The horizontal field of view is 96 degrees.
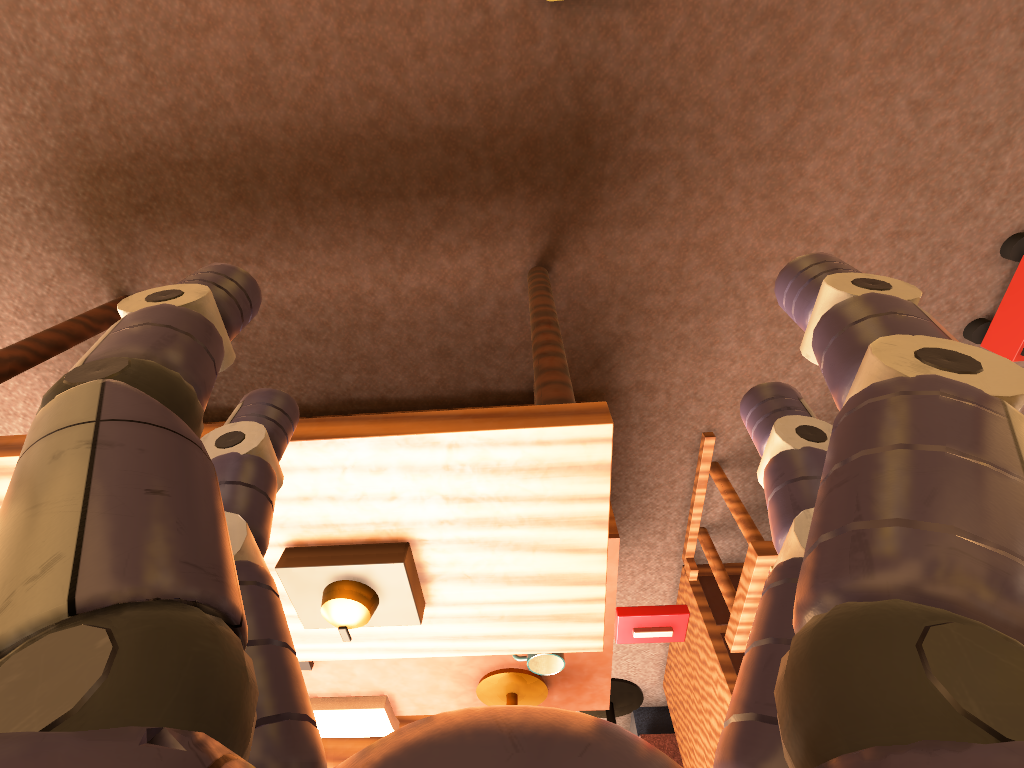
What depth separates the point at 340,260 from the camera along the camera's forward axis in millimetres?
1257

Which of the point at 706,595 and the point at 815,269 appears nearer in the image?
the point at 815,269

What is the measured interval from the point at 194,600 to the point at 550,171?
1.225 meters

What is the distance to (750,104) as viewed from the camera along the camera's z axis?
106.8 cm

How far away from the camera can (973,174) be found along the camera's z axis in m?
1.138

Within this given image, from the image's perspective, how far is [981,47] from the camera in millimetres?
1011

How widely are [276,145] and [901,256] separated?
1648 mm

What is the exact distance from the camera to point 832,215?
3.898 feet

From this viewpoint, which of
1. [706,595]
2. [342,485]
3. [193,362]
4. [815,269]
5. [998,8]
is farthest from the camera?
[706,595]

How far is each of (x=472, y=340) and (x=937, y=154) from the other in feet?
4.124

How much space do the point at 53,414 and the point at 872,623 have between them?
0.447ft

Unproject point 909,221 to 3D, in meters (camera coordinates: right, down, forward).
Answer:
(1.034, -0.423, 1.194)

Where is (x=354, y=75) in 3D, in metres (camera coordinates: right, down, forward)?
(-0.359, -0.704, 1.047)

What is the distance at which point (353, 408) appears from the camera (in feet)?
4.911

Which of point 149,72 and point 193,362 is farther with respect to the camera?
point 149,72

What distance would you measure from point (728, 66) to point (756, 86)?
8.2 cm

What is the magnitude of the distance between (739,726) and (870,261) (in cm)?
152.9

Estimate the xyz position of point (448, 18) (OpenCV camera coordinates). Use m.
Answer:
(-0.138, -0.792, 0.994)

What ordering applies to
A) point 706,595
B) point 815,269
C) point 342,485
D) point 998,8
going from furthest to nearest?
1. point 706,595
2. point 998,8
3. point 342,485
4. point 815,269

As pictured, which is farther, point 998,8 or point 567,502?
point 998,8

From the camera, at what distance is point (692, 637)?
1.784 m

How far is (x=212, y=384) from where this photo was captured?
134 mm

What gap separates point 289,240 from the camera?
1232 mm
